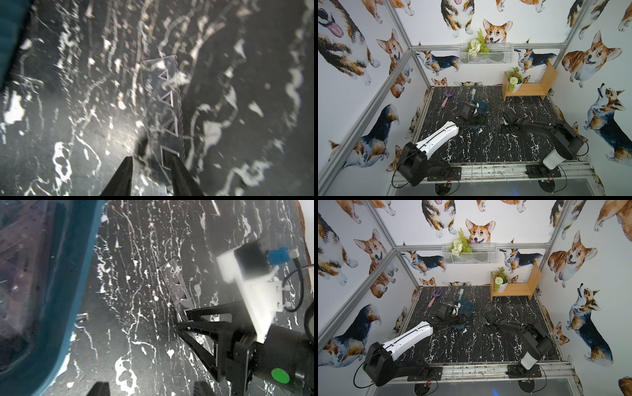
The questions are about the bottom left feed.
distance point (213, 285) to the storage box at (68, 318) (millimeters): 252
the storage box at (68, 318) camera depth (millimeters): 160
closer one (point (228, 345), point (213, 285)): point (228, 345)
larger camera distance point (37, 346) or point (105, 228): point (105, 228)
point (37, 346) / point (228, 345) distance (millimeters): 195
